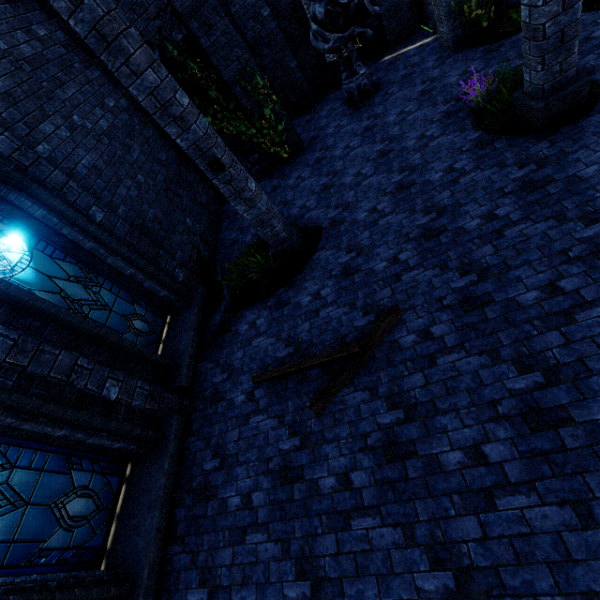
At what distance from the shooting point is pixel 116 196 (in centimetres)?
629

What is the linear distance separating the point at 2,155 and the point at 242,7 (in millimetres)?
8262

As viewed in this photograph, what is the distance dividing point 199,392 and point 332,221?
4479 millimetres

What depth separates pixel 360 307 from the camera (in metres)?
4.91

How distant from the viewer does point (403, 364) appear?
4.01 metres

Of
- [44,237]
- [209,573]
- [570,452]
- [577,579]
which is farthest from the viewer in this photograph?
[44,237]

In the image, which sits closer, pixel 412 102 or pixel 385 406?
pixel 385 406

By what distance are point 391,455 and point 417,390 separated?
32.5 inches

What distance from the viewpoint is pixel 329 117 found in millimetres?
9617

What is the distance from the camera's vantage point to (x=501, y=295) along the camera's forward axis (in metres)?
3.82

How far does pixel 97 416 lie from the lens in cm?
404

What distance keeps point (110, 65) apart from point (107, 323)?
3.92 m

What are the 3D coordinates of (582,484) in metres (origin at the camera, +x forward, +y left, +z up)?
(2.60, -2.45, -1.60)

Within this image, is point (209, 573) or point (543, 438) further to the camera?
point (209, 573)

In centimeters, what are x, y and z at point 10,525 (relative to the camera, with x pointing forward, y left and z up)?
(343, 331, -258)

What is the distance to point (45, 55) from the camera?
6141mm

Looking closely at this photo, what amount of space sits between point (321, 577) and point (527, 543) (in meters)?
2.06

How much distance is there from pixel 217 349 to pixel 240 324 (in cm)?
71

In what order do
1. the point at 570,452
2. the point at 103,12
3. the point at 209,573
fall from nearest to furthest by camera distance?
1. the point at 570,452
2. the point at 103,12
3. the point at 209,573

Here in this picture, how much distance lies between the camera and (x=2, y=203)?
4602 millimetres

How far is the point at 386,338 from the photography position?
14.3 ft

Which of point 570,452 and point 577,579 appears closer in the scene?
point 577,579

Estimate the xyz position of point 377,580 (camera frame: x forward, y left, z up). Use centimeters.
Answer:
(298, -77, -279)
